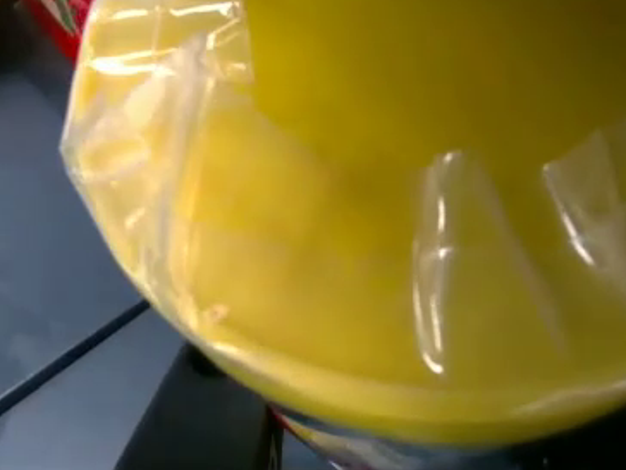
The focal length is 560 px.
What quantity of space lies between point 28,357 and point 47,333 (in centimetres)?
1.3

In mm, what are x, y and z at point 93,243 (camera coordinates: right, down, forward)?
(-109, 4, 291)

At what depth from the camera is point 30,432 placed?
24.4 centimetres

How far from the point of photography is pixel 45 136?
0.325 m

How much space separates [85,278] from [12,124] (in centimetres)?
11.4

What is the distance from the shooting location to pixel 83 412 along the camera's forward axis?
0.248 metres

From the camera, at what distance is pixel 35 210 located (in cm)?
30.1

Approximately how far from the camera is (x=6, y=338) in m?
0.267

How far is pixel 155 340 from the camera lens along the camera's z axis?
26.3 centimetres

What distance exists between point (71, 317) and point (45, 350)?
18 millimetres

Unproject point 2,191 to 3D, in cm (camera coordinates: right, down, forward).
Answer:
(-16.3, -2.3, 30.9)

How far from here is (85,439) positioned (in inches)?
9.52

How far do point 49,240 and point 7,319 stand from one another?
0.141 ft

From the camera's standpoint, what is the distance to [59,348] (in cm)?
26.4

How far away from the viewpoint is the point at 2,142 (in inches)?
12.82

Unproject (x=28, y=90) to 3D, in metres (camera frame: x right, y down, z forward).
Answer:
(-0.167, -0.085, 0.343)
